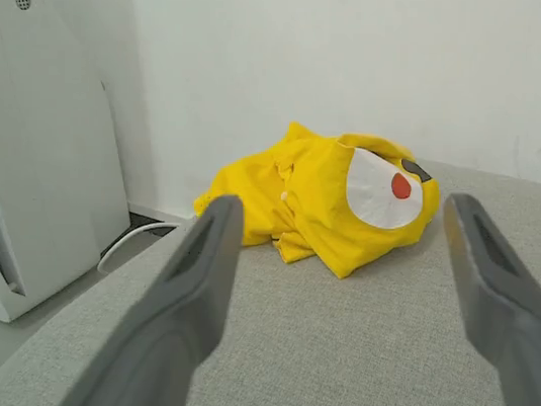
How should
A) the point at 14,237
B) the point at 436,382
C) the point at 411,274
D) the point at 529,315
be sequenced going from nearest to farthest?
1. the point at 529,315
2. the point at 436,382
3. the point at 411,274
4. the point at 14,237

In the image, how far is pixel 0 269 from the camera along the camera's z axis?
94.5cm

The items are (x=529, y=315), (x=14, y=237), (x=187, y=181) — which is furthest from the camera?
(x=187, y=181)

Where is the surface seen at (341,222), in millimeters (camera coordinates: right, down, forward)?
(51, 15, 372)

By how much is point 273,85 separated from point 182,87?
206mm

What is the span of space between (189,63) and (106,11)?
20.8 centimetres

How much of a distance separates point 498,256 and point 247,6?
0.822 metres

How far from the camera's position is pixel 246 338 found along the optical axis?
1.158 ft

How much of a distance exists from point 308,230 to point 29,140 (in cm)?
63.5

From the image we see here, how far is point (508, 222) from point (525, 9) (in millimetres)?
341

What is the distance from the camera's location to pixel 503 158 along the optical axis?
70.3 cm

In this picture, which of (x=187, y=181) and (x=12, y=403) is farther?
(x=187, y=181)

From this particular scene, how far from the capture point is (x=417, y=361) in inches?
12.25

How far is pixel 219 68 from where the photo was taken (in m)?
0.914

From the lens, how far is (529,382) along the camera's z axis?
6.4 centimetres

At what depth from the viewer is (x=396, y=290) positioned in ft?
1.202

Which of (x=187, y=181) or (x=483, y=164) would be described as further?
(x=187, y=181)

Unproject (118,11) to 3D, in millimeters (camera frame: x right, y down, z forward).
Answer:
(-292, -367, 984)

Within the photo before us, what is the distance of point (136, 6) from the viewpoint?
95.3 cm

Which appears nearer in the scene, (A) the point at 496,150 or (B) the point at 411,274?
(B) the point at 411,274

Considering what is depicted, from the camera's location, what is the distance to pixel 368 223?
370mm

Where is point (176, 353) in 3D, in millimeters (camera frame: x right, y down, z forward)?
(-13, 22, 79)

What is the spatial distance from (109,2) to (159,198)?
0.418 metres
